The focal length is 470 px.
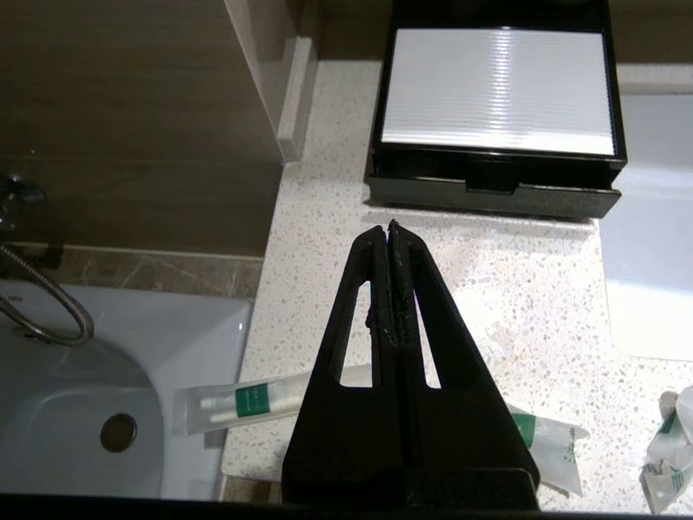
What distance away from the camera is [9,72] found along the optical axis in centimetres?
42.1

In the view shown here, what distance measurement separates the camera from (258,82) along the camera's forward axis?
405 millimetres

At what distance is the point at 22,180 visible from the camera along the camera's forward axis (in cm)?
60.2

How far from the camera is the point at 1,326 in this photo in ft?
2.57

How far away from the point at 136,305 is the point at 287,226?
0.37 meters

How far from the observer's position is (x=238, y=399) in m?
0.39

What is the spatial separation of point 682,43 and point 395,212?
378 millimetres

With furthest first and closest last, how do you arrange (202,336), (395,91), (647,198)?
(202,336) > (647,198) > (395,91)

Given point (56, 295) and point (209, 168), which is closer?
point (209, 168)

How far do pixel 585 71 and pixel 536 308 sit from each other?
0.732ft

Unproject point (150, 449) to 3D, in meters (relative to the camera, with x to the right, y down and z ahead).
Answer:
(-0.424, 0.409, 0.999)

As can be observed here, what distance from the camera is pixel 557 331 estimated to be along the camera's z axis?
39.6 cm

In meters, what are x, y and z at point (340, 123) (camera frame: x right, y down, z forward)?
(-0.007, -0.151, 0.517)

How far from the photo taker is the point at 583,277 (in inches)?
16.28

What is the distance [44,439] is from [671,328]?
1.21 m

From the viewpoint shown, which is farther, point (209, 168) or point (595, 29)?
point (209, 168)

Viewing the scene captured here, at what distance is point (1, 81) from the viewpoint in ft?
1.42
